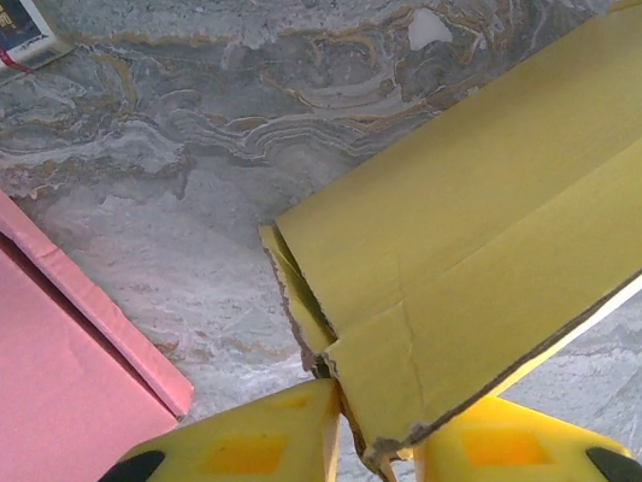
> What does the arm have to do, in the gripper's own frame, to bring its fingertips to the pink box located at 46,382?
left: 4.7 in, down: 2.2 in and forward: 2.4 in
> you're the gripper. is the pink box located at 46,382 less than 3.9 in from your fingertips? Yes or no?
no
